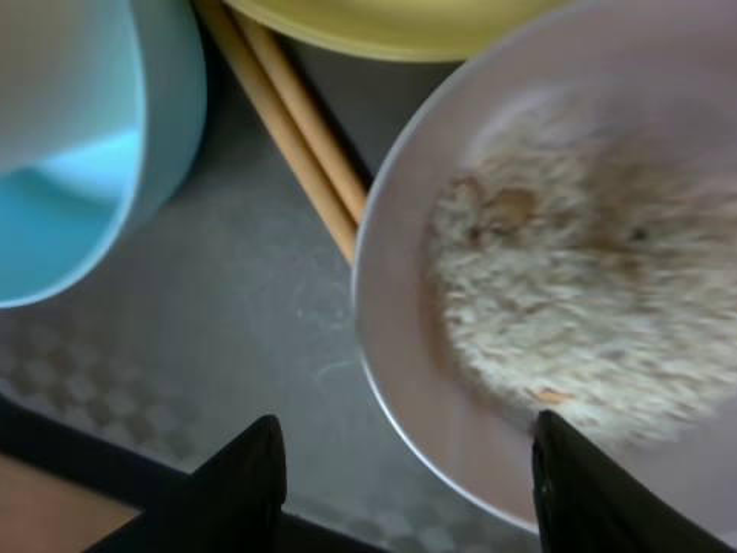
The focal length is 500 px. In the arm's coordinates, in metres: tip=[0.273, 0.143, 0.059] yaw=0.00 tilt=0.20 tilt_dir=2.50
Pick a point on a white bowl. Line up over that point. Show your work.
White bowl: at (403, 369)
Spot straight below the gripper: (433, 323)
Gap right in the picture ~ -0.008 m
Gap up in the picture ~ -0.012 m
Picture right, in the arm's axes = (cos(yaw), sin(yaw)) = (cos(0.00), sin(0.00)) = (1.000, 0.000)
Picture up, in the arm's axes = (-sin(yaw), cos(yaw)) = (0.000, 1.000)
Move = gap right * picture right + gap up * picture up = -0.008 * (1.000, 0.000) + (-0.012) * (0.000, 1.000) = (-0.008, -0.012) m
New position = tip + move = (0.273, 0.143) + (-0.008, -0.012) = (0.265, 0.131) m
Distance to move = sqrt((-0.008)**2 + (-0.012)**2) = 0.014 m
Lined up before moving (within 0.02 m)? 0.014 < 0.02, so yes
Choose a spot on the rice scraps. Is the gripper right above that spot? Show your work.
Rice scraps: at (611, 284)
Spot straight below the gripper: (433, 323)
Gap right in the picture ~ 0.052 m
Gap up in the picture ~ 0.015 m
Picture right, in the arm's axes = (cos(yaw), sin(yaw)) = (cos(0.00), sin(0.00)) = (1.000, 0.000)
Picture up, in the arm's axes = (-sin(yaw), cos(yaw)) = (0.000, 1.000)
Move = gap right * picture right + gap up * picture up = 0.052 * (1.000, 0.000) + 0.015 * (0.000, 1.000) = (0.052, 0.015) m
New position = tip + move = (0.273, 0.143) + (0.052, 0.015) = (0.325, 0.158) m
Distance to move = sqrt(0.052**2 + 0.015**2) = 0.054 m
Lined up (within 0.02 m)? 0.054 >= 0.02, so no
